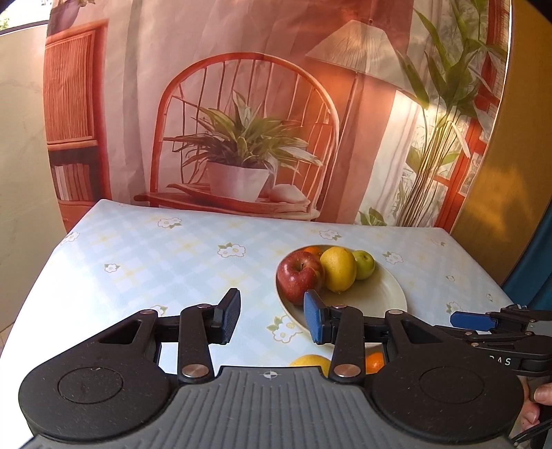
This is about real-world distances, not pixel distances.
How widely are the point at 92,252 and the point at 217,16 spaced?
0.492 metres

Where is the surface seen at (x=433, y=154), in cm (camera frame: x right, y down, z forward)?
(44.3, -21.4, 57.8)

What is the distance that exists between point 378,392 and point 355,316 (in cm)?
4.5

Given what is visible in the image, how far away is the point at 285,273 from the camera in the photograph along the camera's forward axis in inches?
12.56

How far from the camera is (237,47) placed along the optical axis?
16.08 inches

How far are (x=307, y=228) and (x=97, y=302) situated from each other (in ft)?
1.305

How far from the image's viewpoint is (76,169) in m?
0.500

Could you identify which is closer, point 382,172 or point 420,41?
point 420,41

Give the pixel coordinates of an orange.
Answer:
[313, 251]

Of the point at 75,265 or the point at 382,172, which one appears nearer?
the point at 75,265

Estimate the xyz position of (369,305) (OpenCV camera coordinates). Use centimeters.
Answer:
(14.5, 10.7, 35.1)

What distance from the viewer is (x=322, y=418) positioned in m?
0.044

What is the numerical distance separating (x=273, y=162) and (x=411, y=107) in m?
0.369

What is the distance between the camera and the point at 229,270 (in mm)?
378

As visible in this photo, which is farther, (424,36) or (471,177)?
(471,177)

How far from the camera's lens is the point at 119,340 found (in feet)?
0.241

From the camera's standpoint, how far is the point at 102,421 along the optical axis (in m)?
0.035

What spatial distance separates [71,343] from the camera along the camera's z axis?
216 millimetres
